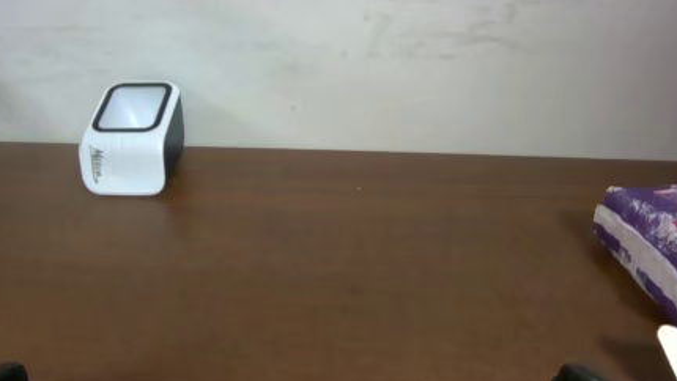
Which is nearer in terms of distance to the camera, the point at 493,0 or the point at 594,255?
the point at 594,255

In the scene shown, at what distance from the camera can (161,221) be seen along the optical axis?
1.563ft

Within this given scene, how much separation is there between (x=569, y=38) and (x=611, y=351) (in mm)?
346

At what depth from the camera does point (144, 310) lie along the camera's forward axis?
36.3 centimetres

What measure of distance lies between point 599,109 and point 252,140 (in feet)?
1.30

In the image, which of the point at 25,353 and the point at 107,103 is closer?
the point at 25,353

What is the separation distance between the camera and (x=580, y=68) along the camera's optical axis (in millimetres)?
578

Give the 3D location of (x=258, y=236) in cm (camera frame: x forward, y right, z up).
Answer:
(45.8, -7.3, -4.2)

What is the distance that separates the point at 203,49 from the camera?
58.5 centimetres

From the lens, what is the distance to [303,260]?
0.43 m

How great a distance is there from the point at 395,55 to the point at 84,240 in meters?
0.38

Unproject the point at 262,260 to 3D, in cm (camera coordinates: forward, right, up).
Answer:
(42.6, -6.5, -5.9)

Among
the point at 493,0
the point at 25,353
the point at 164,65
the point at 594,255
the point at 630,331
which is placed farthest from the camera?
the point at 164,65

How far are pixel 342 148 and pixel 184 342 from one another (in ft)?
1.15

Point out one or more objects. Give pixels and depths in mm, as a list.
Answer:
- pale wall [416, 18]: 560 mm
- scanner [133, 144]: 496 mm

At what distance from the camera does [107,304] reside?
36.9 cm

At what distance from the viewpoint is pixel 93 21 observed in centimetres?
57.4

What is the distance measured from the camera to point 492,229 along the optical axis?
480mm
